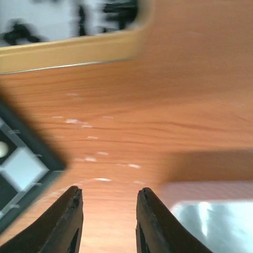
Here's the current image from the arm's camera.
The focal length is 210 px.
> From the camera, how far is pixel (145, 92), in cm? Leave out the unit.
21.0
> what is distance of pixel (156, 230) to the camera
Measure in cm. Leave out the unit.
6.2
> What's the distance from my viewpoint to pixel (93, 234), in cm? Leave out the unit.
20.9
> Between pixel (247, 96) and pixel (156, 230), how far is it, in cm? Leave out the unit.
19.3
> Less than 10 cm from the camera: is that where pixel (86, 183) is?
no
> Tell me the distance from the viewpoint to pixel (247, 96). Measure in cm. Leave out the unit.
21.0
